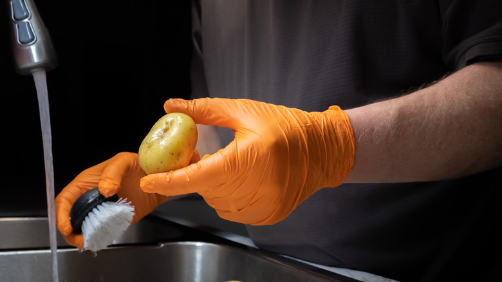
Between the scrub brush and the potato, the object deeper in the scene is the scrub brush.
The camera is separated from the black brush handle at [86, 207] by 52cm.
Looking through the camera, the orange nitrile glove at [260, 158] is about 42cm away.
